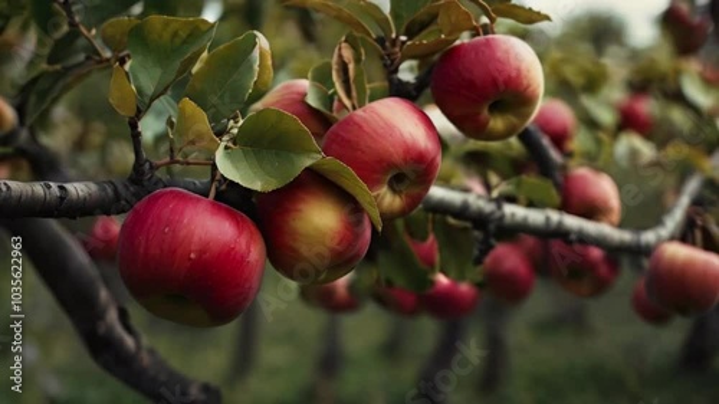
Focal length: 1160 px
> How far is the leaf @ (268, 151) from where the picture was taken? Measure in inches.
Roughly 24.3 in.
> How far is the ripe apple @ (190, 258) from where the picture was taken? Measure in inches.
Roughly 23.5 in.
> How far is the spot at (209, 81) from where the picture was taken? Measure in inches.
Roughly 25.9 in.
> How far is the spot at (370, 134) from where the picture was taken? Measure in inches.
Roughly 25.2 in.
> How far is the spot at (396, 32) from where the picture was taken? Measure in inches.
Roughly 28.8 in.
